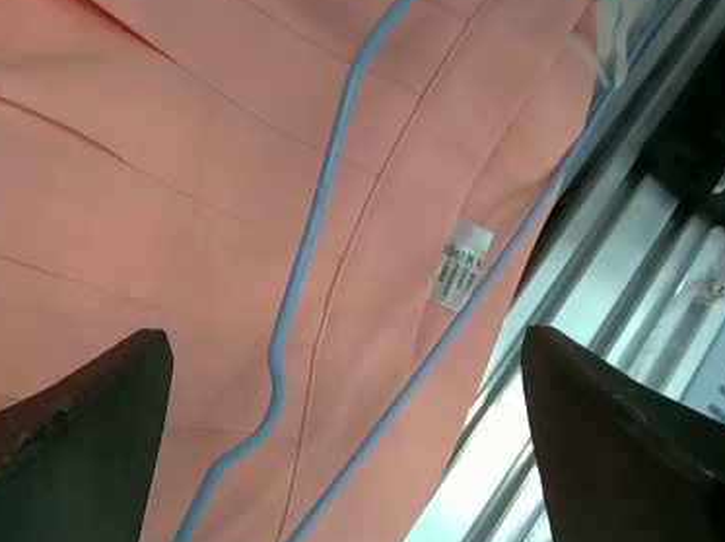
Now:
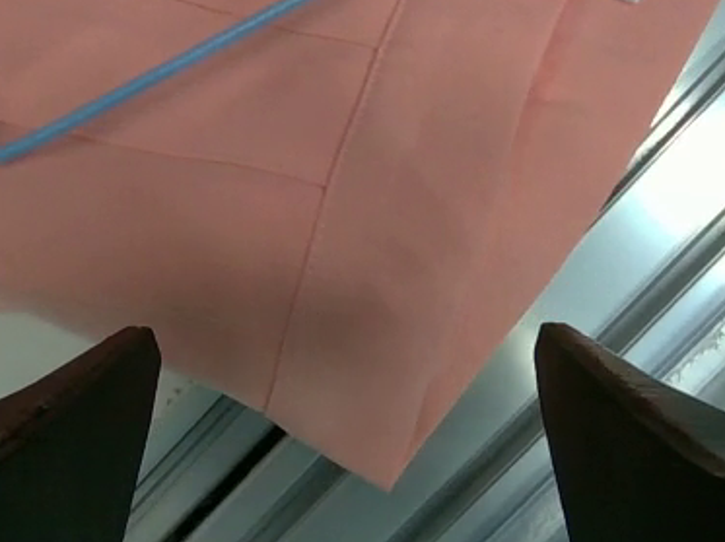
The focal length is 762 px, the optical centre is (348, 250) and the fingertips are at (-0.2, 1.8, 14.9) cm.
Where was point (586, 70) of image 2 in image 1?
[437, 356]
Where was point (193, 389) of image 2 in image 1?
out of view
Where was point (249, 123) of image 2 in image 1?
[242, 402]
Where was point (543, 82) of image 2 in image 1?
[415, 364]
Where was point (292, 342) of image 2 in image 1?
out of view
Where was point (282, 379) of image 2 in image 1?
out of view
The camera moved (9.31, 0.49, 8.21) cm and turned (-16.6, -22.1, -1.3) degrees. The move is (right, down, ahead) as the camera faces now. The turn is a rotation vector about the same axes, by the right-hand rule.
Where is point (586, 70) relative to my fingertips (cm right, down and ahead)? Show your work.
Same point in image 1: (437, 356)
Lens distortion: small
Without the rotation = (437, 356) rotated by (16.6, 22.1, 1.3) degrees = (769, 136)
Shift in x = 769 - 586 = 183 px
Pixels from centre = 769 - 348 = 421 px
Depth = (focal length · move right - pixels from centre · move ahead) / shift = (762 · 9.31 - 421 · 8.21) / 183 = (7094.22 - 3456.41) / 183 = 3637.81 / 183 = 19.9 cm
Right of the camera = (x - centre x) · depth / focal length = (586 - 348) · 19.9 / 762 = 6.2 cm
Down from the camera = (y - centre y) · depth / focal length = (70 - 250) · 19.9 / 762 = -4.7 cm
From the fingertips = (right, down, depth) - fingertips = (6.2, -4.7, 19.9) - (-0.2, 1.8, 14.9) = (6.4, -6.5, 5.0) cm
If I closed now, would that point be between the fingertips? no
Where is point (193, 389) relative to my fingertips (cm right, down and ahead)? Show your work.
Same point in image 1: out of view, so can't triangulate
Depth by eye ≈ 21.8 cm
Right of the camera = (x - centre x) · depth / focal length = (193 - 348) · 21.8 / 762 = -4.4 cm
Down from the camera = (y - centre y) · depth / focal length = (389 - 250) · 21.8 / 762 = 4.0 cm
From the fingertips = (right, down, depth) - fingertips = (-4.4, 4.0, 21.8) - (-0.2, 1.8, 14.9) = (-4.2, 2.2, 6.9) cm
If I closed now, would that point be between the fingertips? no
